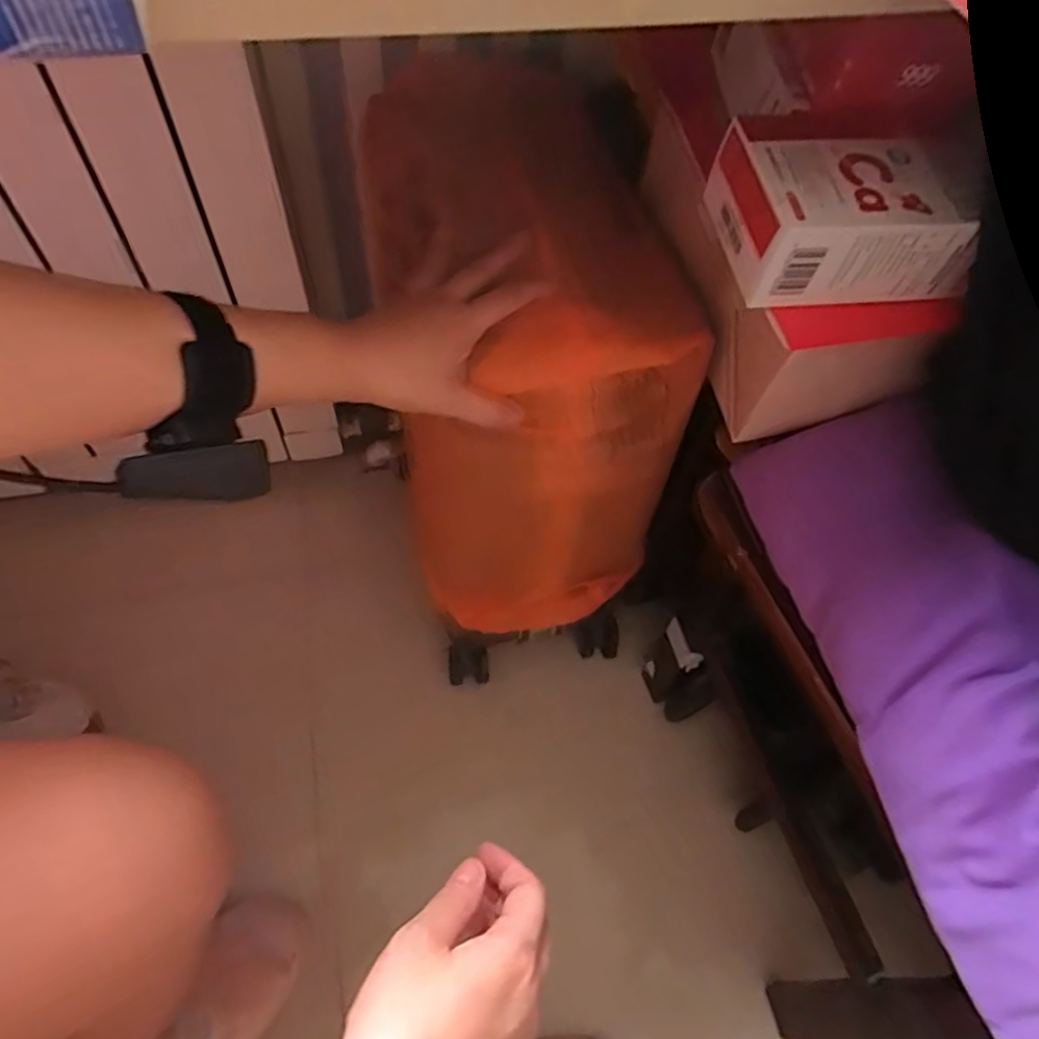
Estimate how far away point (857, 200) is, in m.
0.357
